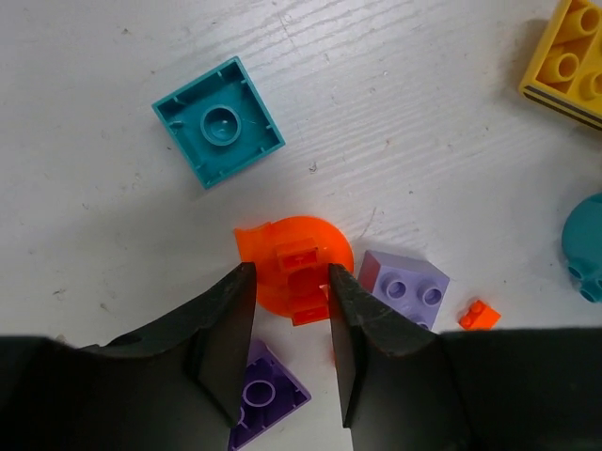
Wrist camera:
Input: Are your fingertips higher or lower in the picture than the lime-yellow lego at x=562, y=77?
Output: lower
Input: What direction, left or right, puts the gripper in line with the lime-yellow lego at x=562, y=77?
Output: right
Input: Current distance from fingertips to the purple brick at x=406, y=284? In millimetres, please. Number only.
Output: 47
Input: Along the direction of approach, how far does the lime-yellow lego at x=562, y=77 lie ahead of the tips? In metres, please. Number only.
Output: 0.043
